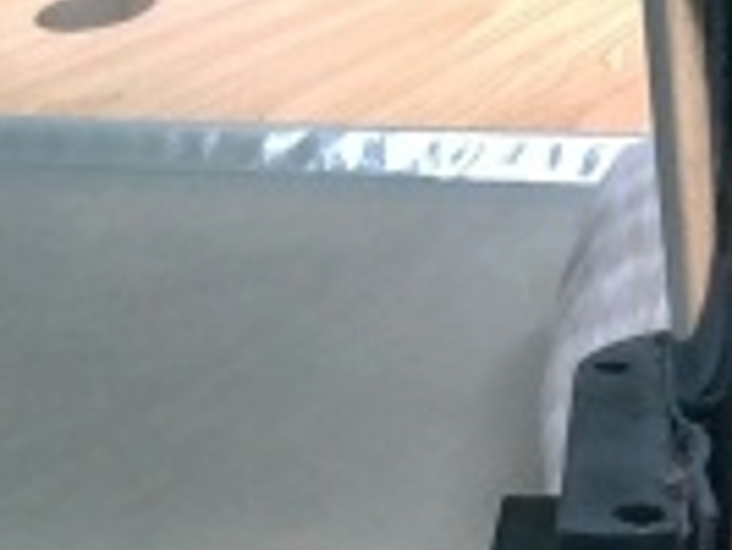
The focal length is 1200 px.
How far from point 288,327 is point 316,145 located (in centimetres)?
10.3

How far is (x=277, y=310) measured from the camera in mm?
335

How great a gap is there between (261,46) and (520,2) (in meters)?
0.10

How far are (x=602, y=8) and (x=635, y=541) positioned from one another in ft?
1.43

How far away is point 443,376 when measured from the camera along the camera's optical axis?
0.30m

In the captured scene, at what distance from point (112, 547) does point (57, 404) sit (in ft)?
0.19

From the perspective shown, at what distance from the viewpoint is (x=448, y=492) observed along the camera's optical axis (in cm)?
26.1

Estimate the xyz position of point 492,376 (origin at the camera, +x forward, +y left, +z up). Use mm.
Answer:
(294, -31, -25)

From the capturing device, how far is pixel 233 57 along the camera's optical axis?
1.610 ft

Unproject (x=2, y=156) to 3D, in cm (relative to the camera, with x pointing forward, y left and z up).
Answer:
(44.4, 11.9, 3.9)

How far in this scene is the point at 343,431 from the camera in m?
0.29

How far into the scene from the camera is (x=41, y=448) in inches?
11.87

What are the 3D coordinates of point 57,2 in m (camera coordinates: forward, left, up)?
(0.575, 0.129, 0.118)

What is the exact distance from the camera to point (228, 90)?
0.46m

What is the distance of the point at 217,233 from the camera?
1.233ft

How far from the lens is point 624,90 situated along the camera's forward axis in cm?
41.7

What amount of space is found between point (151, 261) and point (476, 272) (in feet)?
0.32
